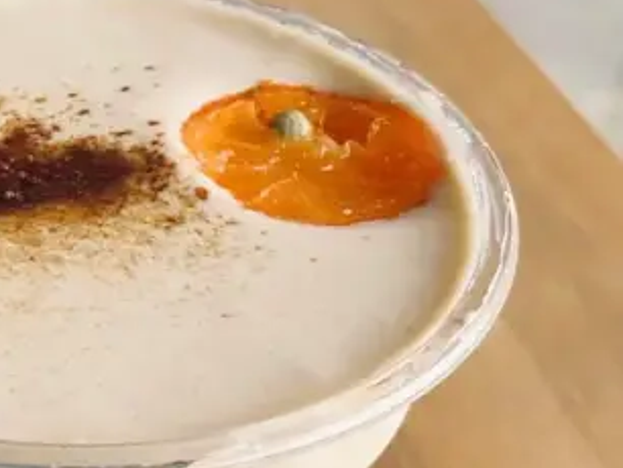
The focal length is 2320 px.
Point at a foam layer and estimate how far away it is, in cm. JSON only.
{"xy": [27, 279], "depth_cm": 25.7}
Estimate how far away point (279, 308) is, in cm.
25.1
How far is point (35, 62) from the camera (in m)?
0.296
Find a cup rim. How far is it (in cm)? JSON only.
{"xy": [62, 456], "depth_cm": 22.6}
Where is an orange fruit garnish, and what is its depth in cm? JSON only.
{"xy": [316, 153], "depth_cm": 27.6}
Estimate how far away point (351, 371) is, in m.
0.242
